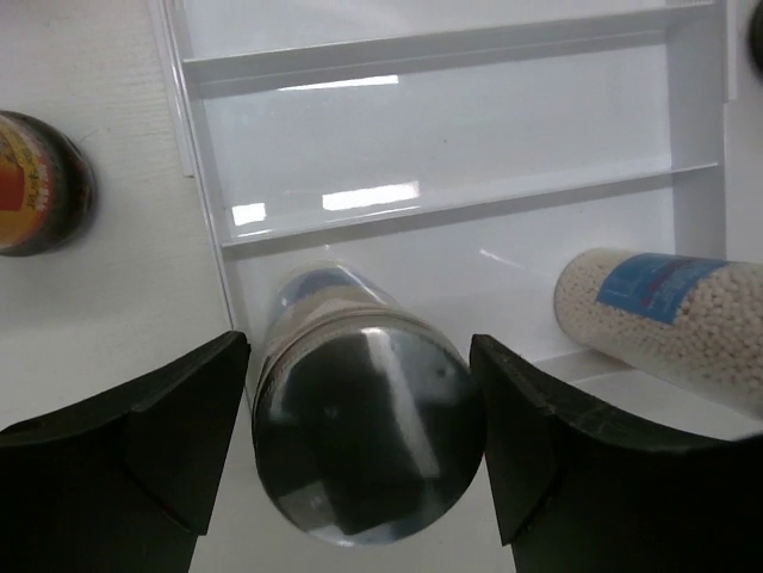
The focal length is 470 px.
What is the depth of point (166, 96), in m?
0.234
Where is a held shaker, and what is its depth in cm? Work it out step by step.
Location: (367, 442)
Edge pixels: (284, 516), (422, 321)
Size in the image = sqrt((422 - 284)^2 + (516 - 321)^2) = 239 px
Physical size: about 5.5 cm
Depth = focal length * physical size / size in the image = 470 * 5.5 / 239 = 10.8 cm
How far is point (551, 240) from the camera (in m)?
0.268
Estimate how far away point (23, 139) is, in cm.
18.6
